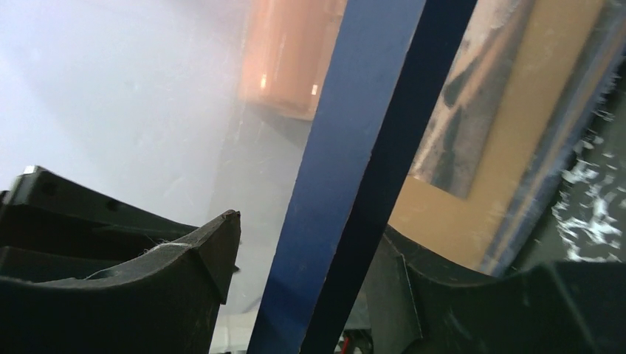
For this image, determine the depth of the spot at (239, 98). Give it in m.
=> 0.723 meters
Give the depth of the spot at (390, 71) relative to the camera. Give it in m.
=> 0.085 meters
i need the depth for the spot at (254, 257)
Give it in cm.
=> 84.8 centimeters
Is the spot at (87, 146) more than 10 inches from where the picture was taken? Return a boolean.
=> true
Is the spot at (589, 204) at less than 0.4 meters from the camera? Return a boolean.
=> true
